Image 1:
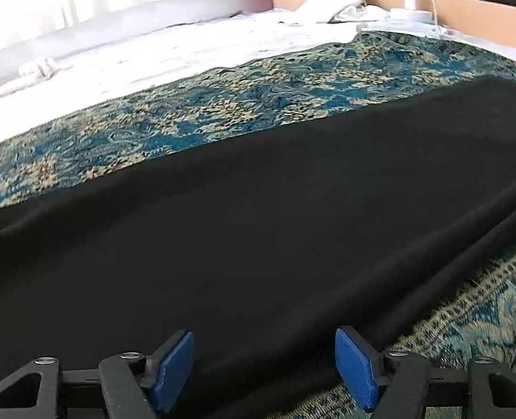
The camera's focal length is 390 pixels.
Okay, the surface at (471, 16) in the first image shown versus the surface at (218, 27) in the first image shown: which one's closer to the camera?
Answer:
The surface at (471, 16) in the first image shown.
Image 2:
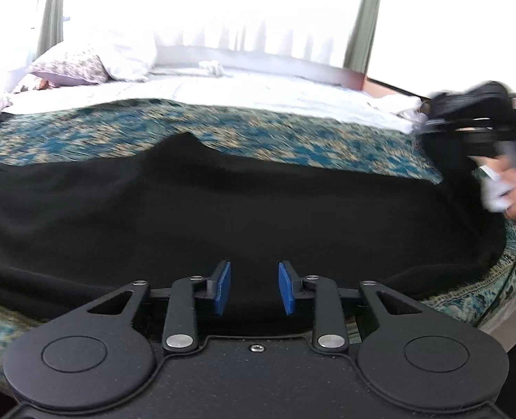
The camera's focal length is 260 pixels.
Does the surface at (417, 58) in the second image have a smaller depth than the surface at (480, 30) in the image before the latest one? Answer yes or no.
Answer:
No.
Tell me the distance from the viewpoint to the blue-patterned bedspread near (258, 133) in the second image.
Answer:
48.5 centimetres.
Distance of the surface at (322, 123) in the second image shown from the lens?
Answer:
65.2 centimetres.
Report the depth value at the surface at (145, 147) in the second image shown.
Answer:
36.6 centimetres.
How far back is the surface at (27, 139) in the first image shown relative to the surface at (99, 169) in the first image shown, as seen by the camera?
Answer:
13.6 centimetres.
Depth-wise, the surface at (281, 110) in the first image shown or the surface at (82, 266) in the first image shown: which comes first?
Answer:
The surface at (82, 266) in the first image shown.
